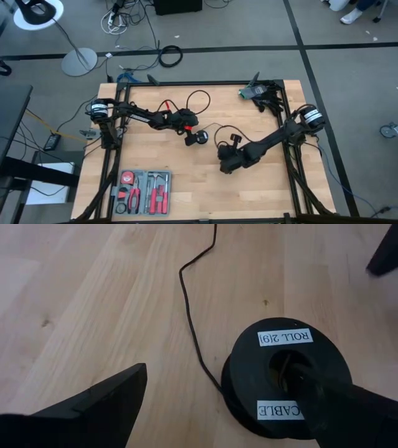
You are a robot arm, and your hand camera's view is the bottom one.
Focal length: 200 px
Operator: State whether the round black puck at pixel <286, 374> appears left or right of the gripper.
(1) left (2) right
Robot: 2
